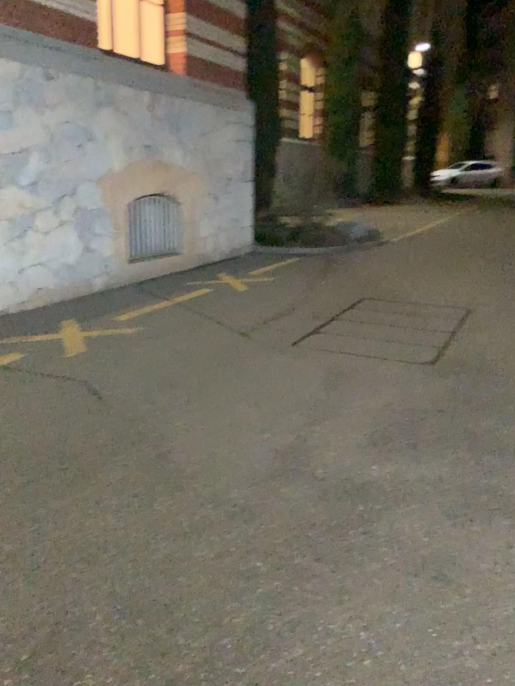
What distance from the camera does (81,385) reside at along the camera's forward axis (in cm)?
430

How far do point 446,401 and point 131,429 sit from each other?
195 cm

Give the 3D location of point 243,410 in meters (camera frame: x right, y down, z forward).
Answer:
(-0.08, 0.41, 3.98)

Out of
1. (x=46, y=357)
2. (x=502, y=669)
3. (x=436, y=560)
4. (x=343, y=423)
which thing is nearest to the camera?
(x=502, y=669)

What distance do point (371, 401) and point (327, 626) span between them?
6.80ft

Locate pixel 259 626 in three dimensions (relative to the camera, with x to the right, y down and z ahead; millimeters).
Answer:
(6, 938, 2216)

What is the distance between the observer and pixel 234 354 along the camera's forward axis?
4.84 m

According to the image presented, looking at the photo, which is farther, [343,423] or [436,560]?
[343,423]

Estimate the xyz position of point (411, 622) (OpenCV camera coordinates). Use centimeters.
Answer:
(52, 94, 224)

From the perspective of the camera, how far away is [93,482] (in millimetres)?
3144

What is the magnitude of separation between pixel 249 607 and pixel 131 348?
2923 millimetres

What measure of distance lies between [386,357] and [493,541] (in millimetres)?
2238

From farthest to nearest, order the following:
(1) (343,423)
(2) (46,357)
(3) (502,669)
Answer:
1. (2) (46,357)
2. (1) (343,423)
3. (3) (502,669)

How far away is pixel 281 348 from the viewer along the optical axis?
4.97 metres

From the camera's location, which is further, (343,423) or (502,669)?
(343,423)

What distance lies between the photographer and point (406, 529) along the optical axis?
279 cm

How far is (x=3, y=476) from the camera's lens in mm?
3197

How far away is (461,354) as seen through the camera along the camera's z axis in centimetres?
487

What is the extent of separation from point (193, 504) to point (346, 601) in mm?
883

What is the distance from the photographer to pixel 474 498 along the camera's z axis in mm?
3043

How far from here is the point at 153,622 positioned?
223 cm

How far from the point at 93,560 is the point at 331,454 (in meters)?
1.38
